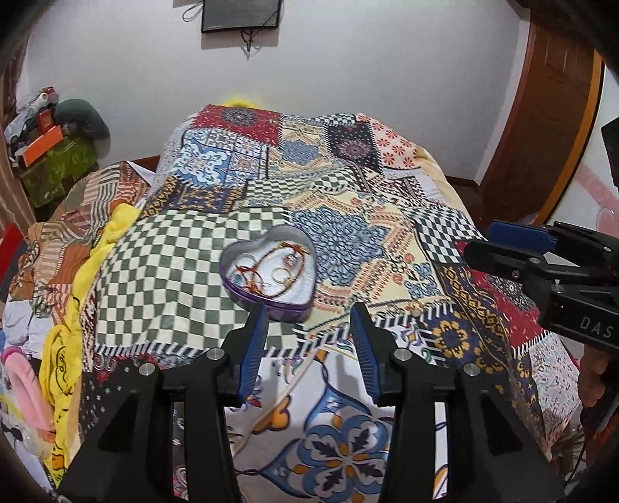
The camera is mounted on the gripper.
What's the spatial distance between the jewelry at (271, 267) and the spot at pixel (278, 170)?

About 32.6 cm, straight-line.

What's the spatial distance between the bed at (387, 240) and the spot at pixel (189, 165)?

About 38.8 cm, straight-line.

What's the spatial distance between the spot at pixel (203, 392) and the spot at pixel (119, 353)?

About 20.2 cm, straight-line.

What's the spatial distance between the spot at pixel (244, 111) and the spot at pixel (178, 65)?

About 81.0 cm, straight-line.

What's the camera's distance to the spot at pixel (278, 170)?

I'd estimate 49.7 cm.

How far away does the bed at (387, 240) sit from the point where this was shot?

Estimated at 27.5 cm.

